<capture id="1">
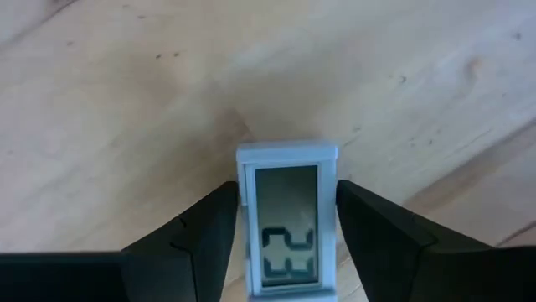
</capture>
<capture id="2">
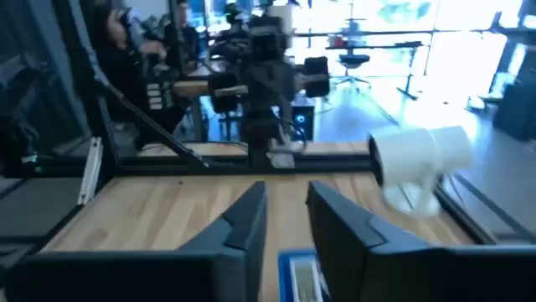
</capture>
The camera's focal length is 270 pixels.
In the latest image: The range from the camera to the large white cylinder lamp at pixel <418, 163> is 46.6 centimetres.
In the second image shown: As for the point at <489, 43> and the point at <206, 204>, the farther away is the point at <489, 43>.
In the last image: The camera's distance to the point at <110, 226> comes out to 50.9 centimetres.
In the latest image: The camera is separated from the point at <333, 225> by 7.6 centimetres.
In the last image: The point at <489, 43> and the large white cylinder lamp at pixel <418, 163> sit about 390.1 centimetres from each other.
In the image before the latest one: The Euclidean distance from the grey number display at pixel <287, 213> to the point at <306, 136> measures 2.9 centimetres.
